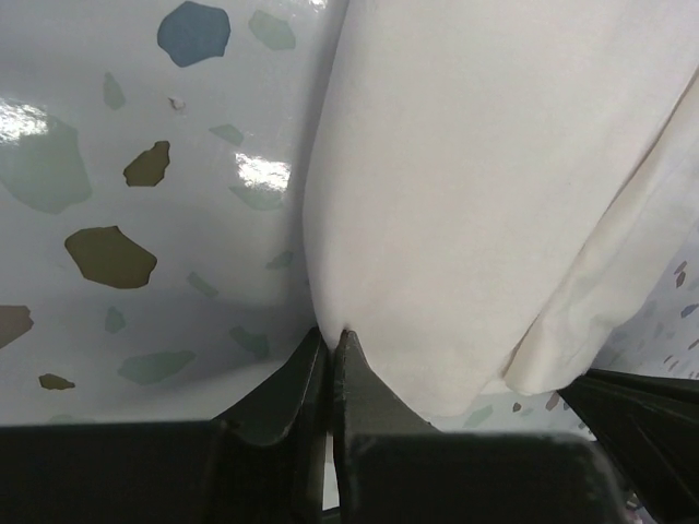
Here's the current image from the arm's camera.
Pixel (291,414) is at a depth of 7.6cm.
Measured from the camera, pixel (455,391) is 18.0cm away.
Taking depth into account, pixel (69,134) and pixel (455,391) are 16.0cm apart.
